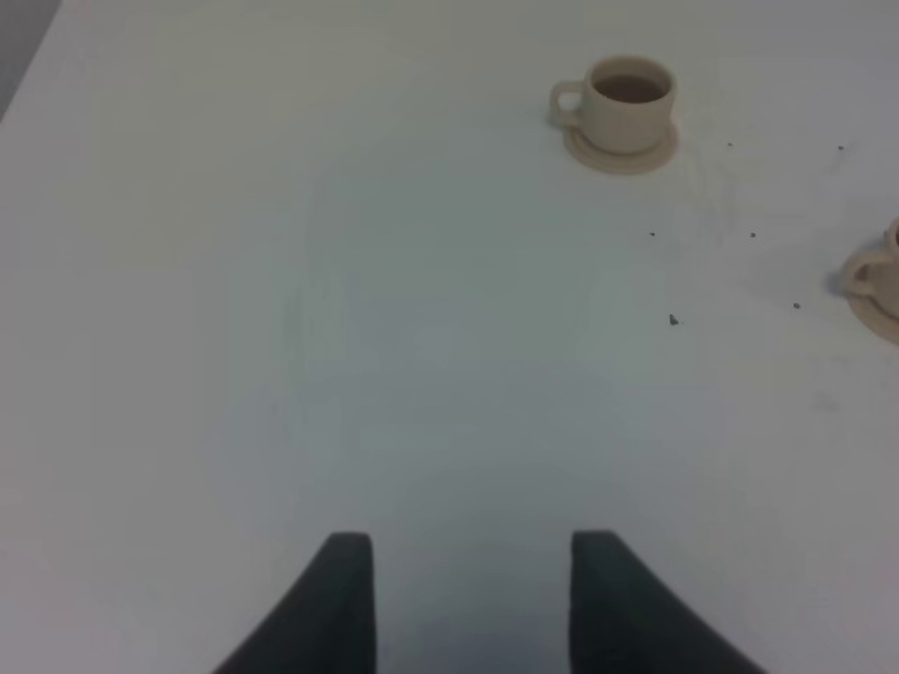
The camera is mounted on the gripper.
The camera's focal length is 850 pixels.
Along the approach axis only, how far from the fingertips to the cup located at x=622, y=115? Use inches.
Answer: 16.8
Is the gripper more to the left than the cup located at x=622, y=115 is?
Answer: yes
